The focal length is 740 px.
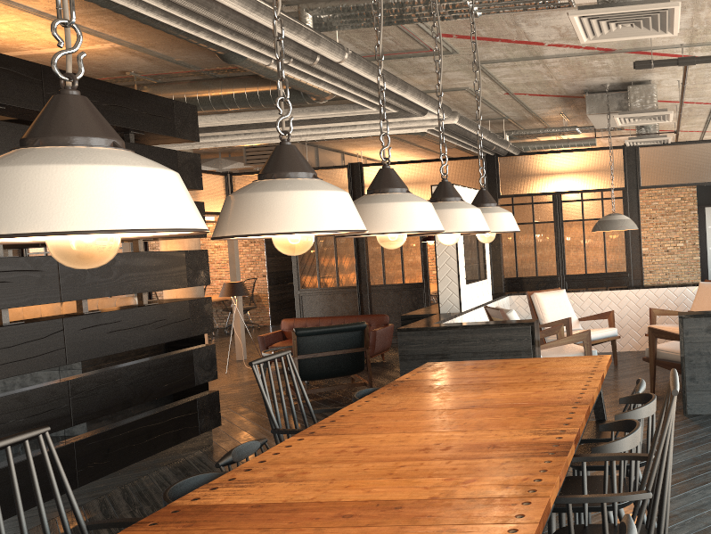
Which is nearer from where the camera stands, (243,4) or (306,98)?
(243,4)

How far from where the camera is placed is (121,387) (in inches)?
226

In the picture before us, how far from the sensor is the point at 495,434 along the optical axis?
2.76 metres

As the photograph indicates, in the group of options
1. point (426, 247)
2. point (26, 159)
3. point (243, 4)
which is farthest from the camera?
point (426, 247)

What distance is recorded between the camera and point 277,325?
55.9 feet

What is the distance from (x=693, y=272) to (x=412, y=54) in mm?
9663

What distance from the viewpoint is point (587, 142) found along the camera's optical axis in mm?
10443

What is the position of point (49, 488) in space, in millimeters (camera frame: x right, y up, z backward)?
(-1710, -1316, -5165)

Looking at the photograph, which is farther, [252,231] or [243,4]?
[243,4]

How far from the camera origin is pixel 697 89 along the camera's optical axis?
7.65 m

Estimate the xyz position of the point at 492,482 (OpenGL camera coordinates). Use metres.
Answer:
(0.40, -0.65, -2.21)

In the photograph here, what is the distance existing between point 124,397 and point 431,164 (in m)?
6.00

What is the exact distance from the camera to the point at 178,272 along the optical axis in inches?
250

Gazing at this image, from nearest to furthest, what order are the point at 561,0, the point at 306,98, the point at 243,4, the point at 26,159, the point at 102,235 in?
the point at 26,159 → the point at 102,235 → the point at 243,4 → the point at 561,0 → the point at 306,98

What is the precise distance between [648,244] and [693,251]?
0.92m

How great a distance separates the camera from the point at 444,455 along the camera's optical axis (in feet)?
8.48

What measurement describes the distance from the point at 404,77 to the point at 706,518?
496cm

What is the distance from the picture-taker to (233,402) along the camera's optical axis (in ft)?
27.9

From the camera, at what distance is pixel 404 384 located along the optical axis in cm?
402

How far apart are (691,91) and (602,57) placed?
7.03 ft

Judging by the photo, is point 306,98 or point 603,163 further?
point 603,163

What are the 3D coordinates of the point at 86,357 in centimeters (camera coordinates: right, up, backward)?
(-161, -57, -548)

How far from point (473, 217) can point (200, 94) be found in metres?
4.31
